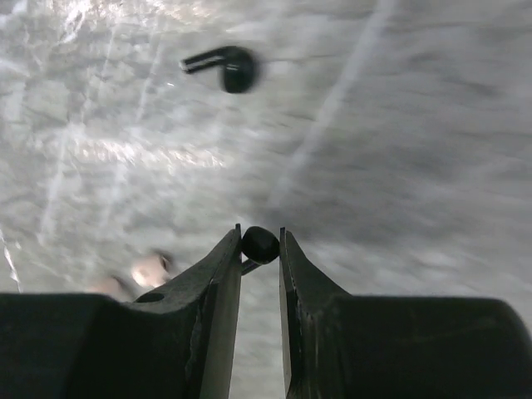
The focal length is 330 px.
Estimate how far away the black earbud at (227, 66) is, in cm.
13.8
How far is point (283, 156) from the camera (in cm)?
15.3
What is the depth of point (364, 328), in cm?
3.2
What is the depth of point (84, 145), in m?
0.155
